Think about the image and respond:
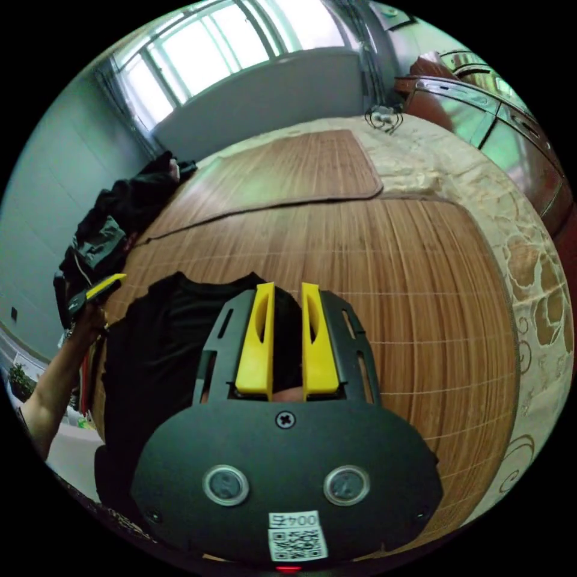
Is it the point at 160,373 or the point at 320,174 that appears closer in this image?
the point at 160,373

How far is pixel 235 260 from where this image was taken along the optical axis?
0.977 ft

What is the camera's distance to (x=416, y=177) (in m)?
0.27

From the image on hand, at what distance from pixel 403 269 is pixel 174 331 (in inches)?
15.57

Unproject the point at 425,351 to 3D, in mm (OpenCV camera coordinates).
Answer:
(159, 69, 151)

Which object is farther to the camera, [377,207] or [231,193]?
[231,193]

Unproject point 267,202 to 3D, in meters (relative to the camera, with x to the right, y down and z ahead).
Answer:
(-0.052, -0.206, 0.353)

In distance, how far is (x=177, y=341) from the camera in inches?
9.84

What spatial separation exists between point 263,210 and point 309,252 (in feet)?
0.56

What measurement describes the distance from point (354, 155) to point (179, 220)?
2.014ft

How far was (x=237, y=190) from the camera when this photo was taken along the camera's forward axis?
0.43 meters

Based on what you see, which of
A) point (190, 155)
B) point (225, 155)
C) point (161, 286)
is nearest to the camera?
point (161, 286)

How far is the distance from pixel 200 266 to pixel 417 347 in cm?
39.7

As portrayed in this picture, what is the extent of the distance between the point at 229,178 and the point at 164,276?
422 mm

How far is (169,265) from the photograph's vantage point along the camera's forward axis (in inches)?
14.57

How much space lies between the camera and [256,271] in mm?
272

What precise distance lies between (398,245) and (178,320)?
0.40 m

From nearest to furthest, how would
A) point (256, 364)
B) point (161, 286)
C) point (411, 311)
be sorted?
point (256, 364), point (411, 311), point (161, 286)

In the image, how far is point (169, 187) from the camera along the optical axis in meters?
0.68

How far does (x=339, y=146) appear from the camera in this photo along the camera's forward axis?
0.44 m

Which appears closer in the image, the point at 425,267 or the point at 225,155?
the point at 425,267

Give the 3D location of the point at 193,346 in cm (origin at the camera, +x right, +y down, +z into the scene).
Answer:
(-15.8, 8.8, 23.7)

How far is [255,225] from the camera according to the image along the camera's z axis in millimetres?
329
